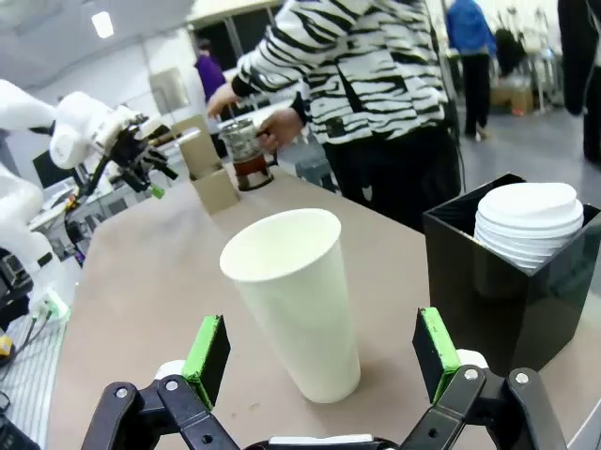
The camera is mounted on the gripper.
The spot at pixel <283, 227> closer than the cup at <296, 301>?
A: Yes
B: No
B

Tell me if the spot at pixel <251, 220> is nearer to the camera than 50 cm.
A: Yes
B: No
B

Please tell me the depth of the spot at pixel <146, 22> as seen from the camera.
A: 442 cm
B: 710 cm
A

